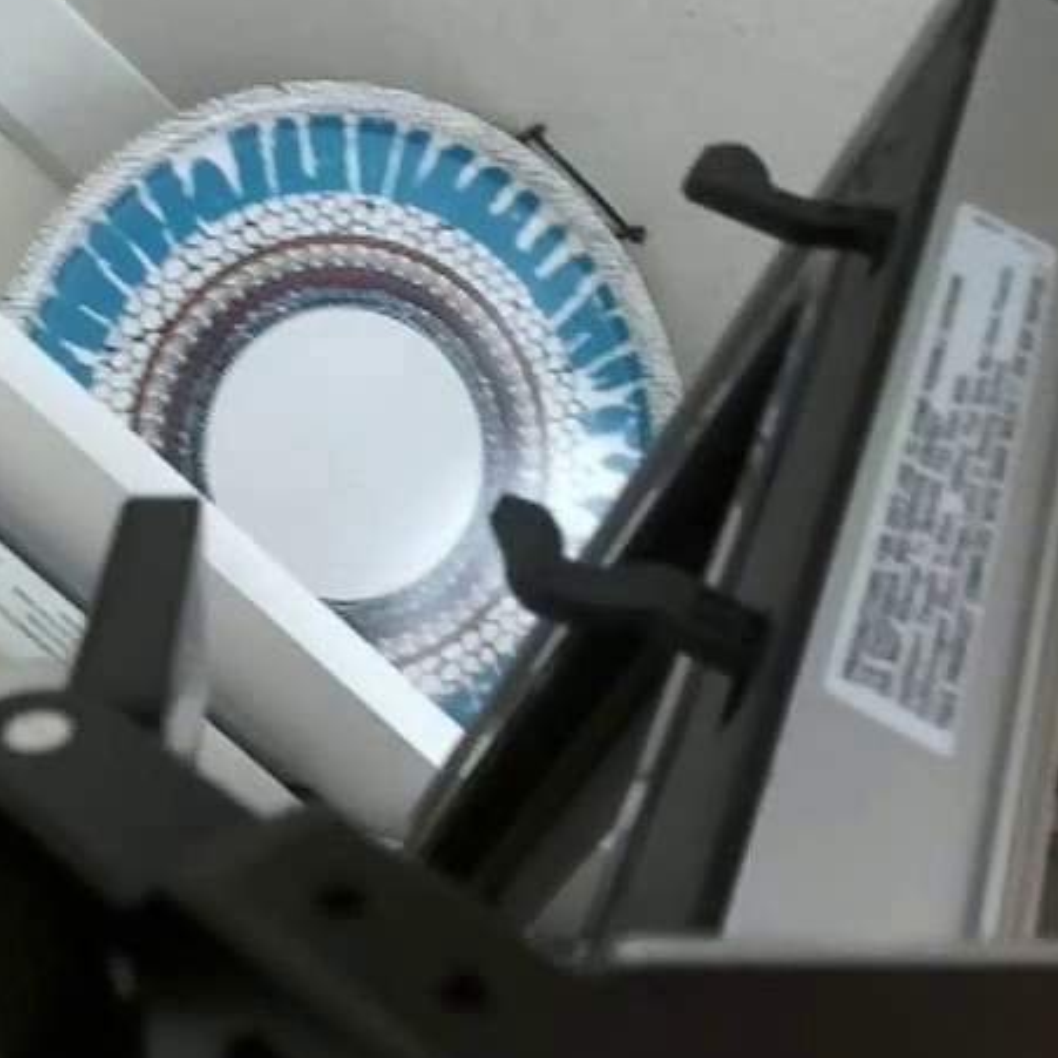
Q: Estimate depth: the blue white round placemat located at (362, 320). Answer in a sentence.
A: From where the picture was taken, the blue white round placemat located at (362, 320) is about 100.2 cm away.
